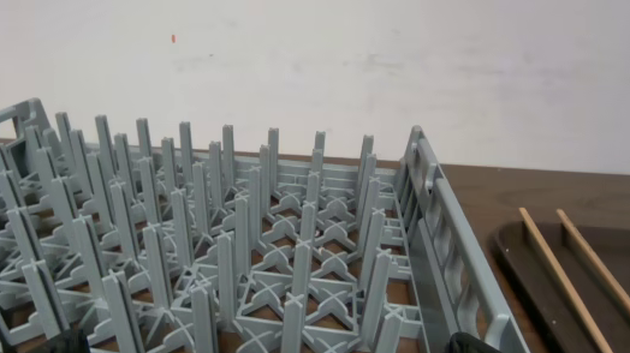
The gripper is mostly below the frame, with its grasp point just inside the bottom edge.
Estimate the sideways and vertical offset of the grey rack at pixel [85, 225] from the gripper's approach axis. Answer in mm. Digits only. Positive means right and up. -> (-128, -56)
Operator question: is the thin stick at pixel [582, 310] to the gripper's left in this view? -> No.
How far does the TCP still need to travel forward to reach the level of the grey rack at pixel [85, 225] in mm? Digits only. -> 172
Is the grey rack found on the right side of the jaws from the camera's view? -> No.
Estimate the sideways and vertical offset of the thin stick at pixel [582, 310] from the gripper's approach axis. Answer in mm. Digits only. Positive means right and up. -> (260, -141)
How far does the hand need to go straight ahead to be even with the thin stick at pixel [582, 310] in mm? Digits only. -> 182
